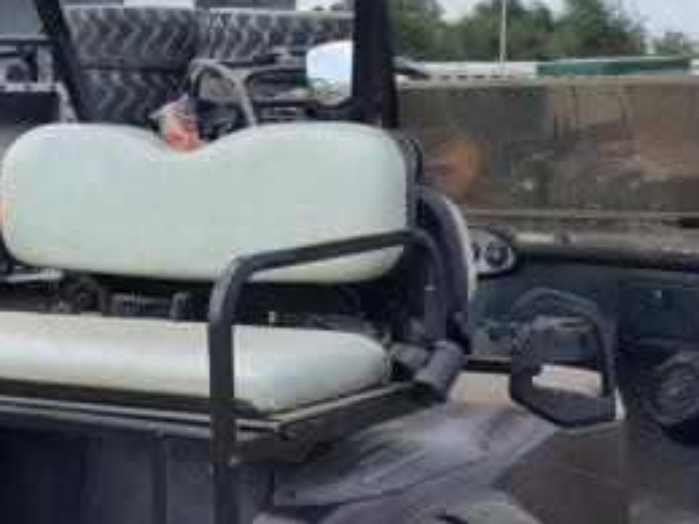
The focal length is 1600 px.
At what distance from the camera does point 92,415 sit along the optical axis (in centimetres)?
258

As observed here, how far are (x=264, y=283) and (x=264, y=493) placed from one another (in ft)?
1.56

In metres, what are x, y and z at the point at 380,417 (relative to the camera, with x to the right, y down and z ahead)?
(0.05, 0.26, 2.70)

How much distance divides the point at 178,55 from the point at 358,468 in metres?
11.0

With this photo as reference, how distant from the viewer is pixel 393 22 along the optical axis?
14.3 ft

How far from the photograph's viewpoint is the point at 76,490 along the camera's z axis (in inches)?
121

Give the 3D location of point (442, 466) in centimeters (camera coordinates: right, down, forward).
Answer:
(16, 36, 280)

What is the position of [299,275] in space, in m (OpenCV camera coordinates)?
(-0.09, 0.03, 2.91)

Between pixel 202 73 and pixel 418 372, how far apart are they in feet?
25.8

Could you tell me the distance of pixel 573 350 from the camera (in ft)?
11.2

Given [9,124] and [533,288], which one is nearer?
[533,288]

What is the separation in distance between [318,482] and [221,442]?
1.44 ft

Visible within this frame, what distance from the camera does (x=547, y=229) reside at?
169 inches

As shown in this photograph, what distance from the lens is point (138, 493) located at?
3034mm

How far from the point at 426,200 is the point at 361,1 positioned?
1.27ft

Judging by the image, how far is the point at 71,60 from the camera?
3.60 m

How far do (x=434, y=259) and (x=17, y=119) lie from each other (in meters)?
9.06

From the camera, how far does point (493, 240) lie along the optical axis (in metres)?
4.11

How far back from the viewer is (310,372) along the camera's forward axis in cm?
255
